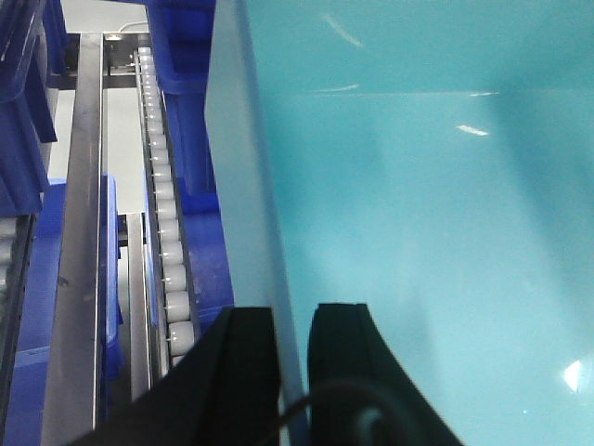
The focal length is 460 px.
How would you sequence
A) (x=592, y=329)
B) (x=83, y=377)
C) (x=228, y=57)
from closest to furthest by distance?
(x=228, y=57) < (x=592, y=329) < (x=83, y=377)

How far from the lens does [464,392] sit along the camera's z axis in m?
0.211

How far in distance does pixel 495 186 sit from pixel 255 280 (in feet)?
0.531

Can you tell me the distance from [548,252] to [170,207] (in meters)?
0.426

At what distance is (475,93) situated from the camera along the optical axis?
266 millimetres

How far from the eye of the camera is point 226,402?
8.2 centimetres

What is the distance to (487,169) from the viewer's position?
0.249 metres

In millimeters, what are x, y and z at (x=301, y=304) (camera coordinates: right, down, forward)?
(7, 49, 219)

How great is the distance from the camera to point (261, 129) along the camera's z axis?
0.126m

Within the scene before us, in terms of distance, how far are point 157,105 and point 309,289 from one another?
0.590 meters

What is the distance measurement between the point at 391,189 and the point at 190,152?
31.9 centimetres

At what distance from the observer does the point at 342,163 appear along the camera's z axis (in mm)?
235

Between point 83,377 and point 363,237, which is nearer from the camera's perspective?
point 363,237

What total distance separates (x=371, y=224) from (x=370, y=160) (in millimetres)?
34

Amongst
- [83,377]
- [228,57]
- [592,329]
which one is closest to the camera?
[228,57]

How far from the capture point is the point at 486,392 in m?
0.212

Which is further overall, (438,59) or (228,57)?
(438,59)

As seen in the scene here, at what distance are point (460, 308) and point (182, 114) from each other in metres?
0.330

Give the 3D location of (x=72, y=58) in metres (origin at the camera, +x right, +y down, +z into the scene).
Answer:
(-0.347, -0.235, 0.752)

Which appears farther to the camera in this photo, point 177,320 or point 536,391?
point 177,320

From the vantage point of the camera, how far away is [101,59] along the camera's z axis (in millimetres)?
770

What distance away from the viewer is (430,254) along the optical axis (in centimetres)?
22.6

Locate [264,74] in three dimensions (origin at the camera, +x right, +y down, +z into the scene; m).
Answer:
(-0.011, -0.066, 0.239)
